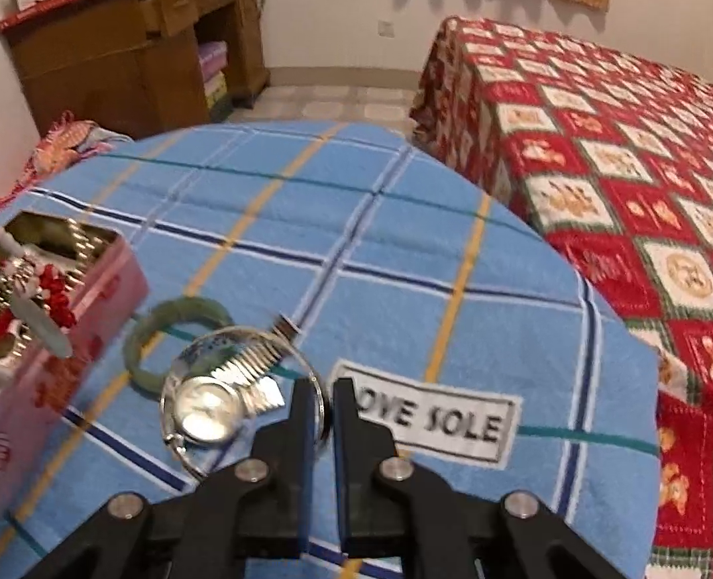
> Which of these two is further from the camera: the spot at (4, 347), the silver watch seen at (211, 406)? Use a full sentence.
From the camera's viewpoint, the farther of the spot at (4, 347) and the silver watch seen at (211, 406) is the spot at (4, 347).
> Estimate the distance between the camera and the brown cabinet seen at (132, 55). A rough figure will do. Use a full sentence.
The brown cabinet seen at (132, 55) sits 89 cm from the camera.
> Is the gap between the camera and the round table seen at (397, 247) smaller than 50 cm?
Yes
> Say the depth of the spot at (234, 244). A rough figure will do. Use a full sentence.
The image puts the spot at (234, 244) at a depth of 27 cm.
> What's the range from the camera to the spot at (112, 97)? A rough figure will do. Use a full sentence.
The distance between the lens and the spot at (112, 97) is 99 cm.
